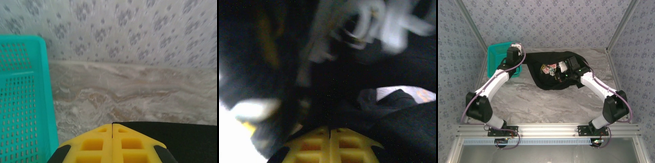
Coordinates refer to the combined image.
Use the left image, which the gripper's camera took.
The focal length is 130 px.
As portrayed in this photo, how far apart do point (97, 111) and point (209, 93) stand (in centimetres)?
44.0

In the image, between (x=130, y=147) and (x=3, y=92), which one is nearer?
(x=130, y=147)

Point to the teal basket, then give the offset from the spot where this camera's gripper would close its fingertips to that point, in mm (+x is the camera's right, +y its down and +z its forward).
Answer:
(20, 102), offset (-227, 16, 238)

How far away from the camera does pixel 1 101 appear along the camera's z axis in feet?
1.068

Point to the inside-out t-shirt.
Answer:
[183,142]

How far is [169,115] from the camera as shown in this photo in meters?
0.407

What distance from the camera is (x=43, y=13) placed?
0.333 metres

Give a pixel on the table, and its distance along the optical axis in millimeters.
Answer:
(135,98), 418 millimeters

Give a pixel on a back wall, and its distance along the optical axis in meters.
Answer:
(135, 27), 0.399 meters

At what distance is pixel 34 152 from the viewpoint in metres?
0.278

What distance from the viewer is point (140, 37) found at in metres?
0.434

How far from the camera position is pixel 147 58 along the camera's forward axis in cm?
52.1

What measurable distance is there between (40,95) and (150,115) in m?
0.313

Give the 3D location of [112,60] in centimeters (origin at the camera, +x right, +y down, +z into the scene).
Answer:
(0.7, -7.9, 50.3)

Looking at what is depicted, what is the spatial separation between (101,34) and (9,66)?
0.269 meters

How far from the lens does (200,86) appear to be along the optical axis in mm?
516

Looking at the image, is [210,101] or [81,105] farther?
[210,101]

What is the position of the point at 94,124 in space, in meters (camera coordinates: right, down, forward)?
(-0.040, 0.110, 0.345)

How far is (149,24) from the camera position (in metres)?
0.398

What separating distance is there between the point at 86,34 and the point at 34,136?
301mm

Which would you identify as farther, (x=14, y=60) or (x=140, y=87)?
(x=140, y=87)
